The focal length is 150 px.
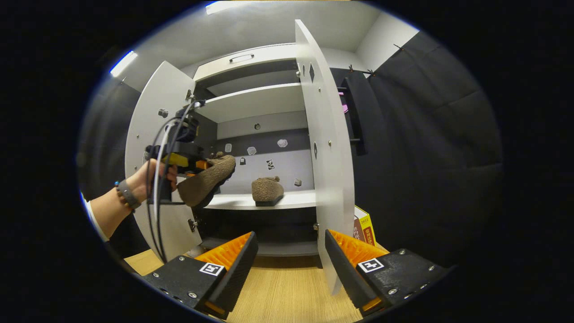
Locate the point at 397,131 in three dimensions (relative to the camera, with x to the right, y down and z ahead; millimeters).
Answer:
(684, -240, 682)

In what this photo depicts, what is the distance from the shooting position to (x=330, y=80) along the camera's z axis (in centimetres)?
15.0

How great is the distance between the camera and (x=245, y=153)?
2.294ft

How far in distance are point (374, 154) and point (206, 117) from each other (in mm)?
966

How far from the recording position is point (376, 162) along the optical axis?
2.487ft

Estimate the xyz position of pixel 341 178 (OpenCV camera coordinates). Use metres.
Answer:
(0.057, 0.016, 0.145)

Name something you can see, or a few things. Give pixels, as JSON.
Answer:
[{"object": "wooden floor", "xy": [287, 296]}]

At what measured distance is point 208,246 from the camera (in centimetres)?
41.6

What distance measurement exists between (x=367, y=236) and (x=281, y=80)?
2.760 feet

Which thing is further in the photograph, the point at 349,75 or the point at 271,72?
the point at 349,75

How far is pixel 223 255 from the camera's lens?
0.286 ft

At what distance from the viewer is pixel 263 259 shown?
1.624ft

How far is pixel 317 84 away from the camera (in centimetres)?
19.0

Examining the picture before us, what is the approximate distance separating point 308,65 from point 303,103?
37.4 centimetres

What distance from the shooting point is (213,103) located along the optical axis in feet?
1.52

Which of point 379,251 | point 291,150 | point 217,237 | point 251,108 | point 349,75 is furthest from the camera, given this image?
point 349,75

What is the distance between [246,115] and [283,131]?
8.23 inches

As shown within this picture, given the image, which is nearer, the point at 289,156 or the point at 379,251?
the point at 379,251
